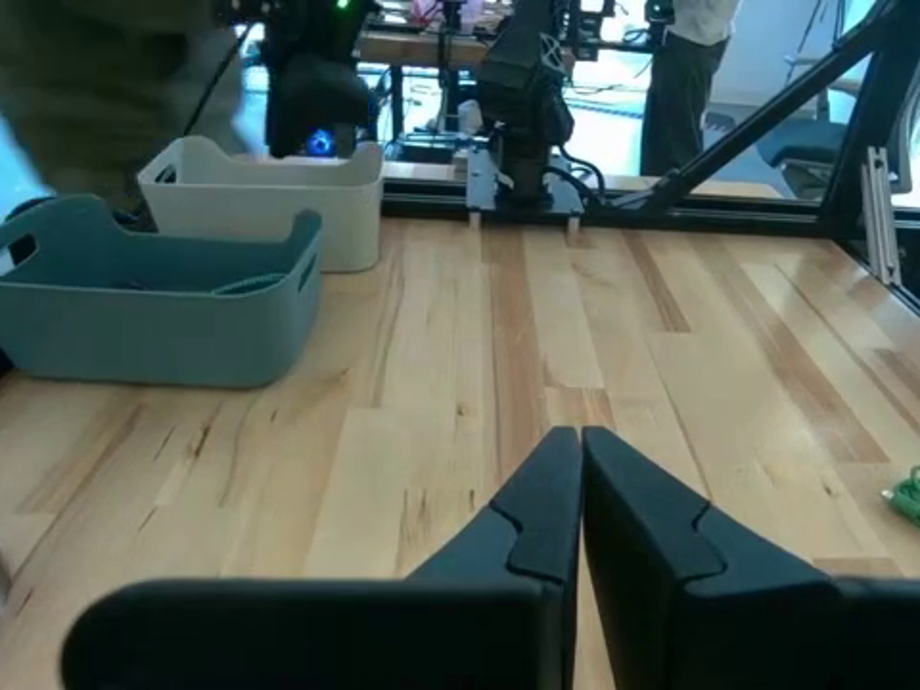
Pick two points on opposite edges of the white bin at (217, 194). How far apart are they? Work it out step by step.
Physical size ≈ 18.1 cm
Opposite edges: (147, 199), (381, 209)
Size in pixels = √((381 − 147)² + (209 − 199)²) = 234 px
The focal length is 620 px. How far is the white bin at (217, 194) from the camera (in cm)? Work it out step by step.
Depth = focal length × physical size / size in pixels = 620 × 18.1 / 234 = 48.0 cm
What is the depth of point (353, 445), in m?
0.383
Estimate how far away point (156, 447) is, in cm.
36.8
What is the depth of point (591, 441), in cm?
9.8
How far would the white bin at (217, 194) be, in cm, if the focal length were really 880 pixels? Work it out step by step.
Depth = focal length × physical size / size in pixels = 880 × 18.1 / 234 = 68.1 cm
